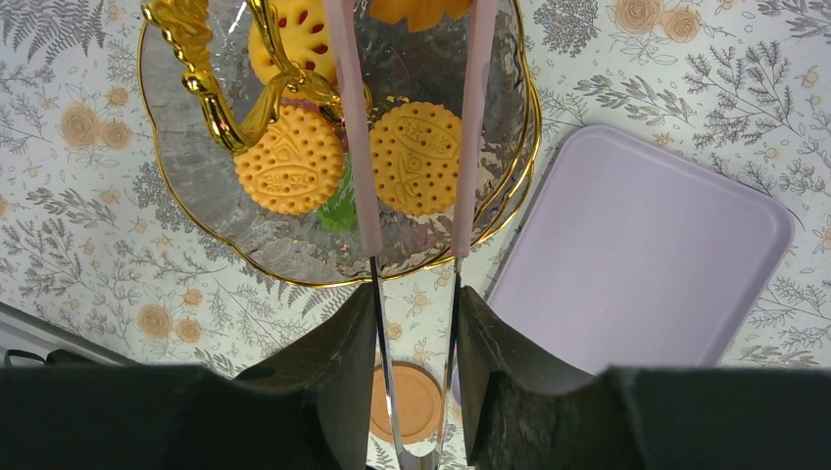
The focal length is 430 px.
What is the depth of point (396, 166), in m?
0.178
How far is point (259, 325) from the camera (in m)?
0.451
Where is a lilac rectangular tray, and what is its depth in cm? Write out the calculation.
Location: (653, 242)
Opposite edges: (528, 215), (746, 315)
Size in pixels = √((746 - 528)² + (315 - 215)²) = 240 px
True size ≈ 22.4 cm
Depth = focal length · true size / size in pixels = 430 · 22.4 / 240 = 40.1 cm
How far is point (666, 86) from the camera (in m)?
0.377
